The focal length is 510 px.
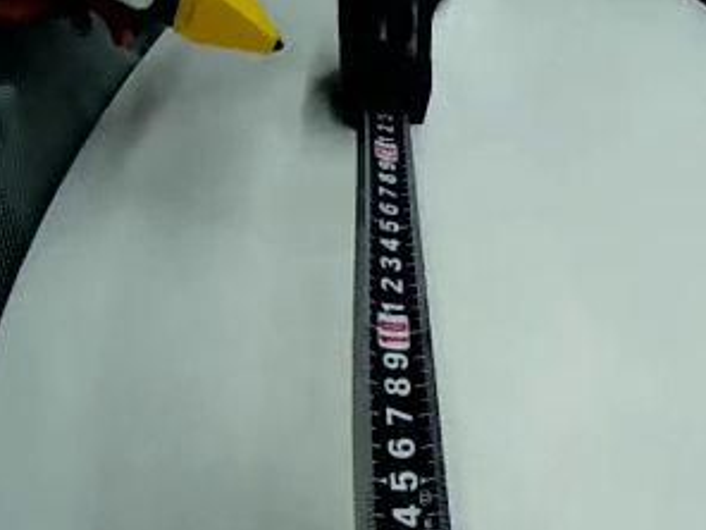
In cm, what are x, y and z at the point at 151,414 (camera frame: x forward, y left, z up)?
(16.7, 7.4, -4.9)

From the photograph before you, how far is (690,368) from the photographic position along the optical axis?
0.499 ft

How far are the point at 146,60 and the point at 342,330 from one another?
0.333 meters

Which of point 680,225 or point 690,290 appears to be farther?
point 680,225

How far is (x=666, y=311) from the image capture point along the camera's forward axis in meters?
0.169

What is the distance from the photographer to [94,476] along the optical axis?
0.154m

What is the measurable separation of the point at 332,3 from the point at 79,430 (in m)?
0.375

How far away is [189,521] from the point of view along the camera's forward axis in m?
0.140

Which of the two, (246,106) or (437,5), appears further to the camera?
(437,5)

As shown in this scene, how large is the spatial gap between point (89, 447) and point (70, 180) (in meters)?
0.184

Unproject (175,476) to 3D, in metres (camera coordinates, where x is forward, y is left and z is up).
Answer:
(0.151, 0.061, -0.066)

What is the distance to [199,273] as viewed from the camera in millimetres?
207

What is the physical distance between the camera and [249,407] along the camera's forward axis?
16.4cm

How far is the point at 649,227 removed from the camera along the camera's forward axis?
0.198m

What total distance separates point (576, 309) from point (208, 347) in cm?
13.6

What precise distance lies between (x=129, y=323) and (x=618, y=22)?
41.8 centimetres

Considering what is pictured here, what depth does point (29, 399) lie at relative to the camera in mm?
180

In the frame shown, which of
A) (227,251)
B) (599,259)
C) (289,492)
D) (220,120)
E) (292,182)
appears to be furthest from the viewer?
(220,120)

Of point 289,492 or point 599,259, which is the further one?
point 599,259

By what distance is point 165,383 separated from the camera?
6.87 inches

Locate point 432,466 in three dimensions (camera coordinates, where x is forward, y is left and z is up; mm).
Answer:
(130, -22, -55)

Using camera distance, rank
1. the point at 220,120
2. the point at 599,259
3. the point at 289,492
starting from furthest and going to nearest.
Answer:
the point at 220,120
the point at 599,259
the point at 289,492

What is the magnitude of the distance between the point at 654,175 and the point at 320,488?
21.3 cm
